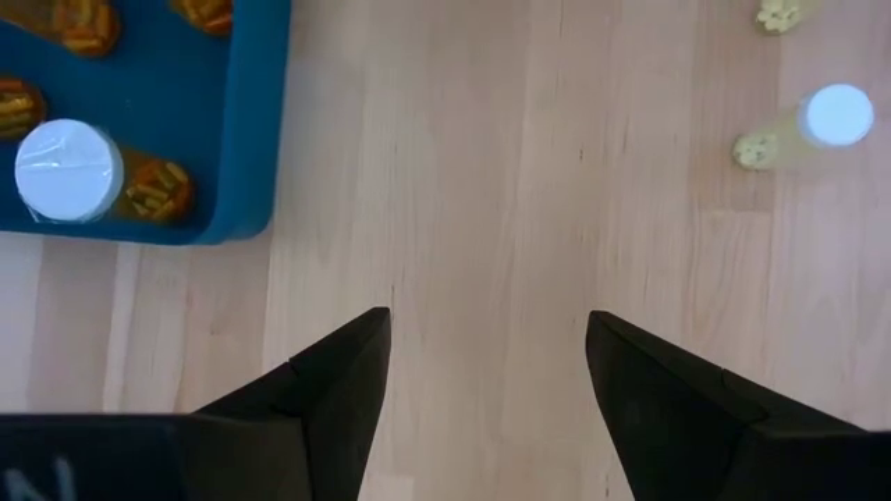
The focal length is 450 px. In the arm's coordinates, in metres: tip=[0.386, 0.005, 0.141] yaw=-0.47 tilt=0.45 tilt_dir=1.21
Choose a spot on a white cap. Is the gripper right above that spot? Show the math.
White cap: at (70, 164)
Going straight down, the gripper lands at: (482, 315)
Gap right in the image ≈ -0.183 m
Gap up in the image ≈ 0.067 m
Image right, in the arm's axes = (cos(yaw), sin(yaw)) = (cos(-0.47), sin(-0.47)) = (0.892, -0.453)
Image up, in the arm's axes = (-sin(yaw), cos(yaw)) = (0.453, 0.892)
Move = gap right × image right + gap up × image up = -0.183 × (0.892, -0.453) + 0.067 × (0.453, 0.892) = (-0.133, 0.143) m
New position = tip + move = (0.386, 0.005) + (-0.133, 0.143) = (0.253, 0.148) m
Distance to move = √((-0.133)² + 0.143²) = 0.195 m
Lined up (within 0.02 m)? 0.195 ≥ 0.02, so no
